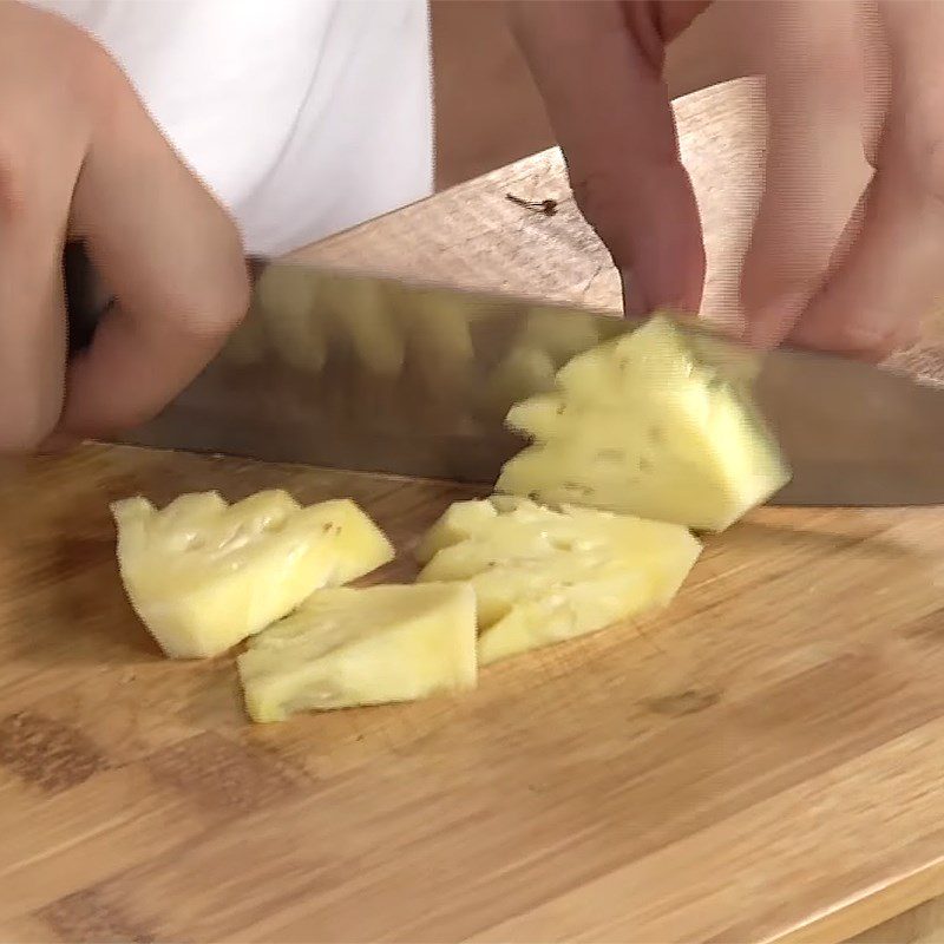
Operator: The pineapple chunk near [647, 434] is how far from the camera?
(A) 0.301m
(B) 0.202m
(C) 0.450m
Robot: C
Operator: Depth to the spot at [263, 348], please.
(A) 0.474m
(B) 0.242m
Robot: A
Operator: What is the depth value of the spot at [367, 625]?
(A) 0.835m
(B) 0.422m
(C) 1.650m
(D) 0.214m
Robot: B
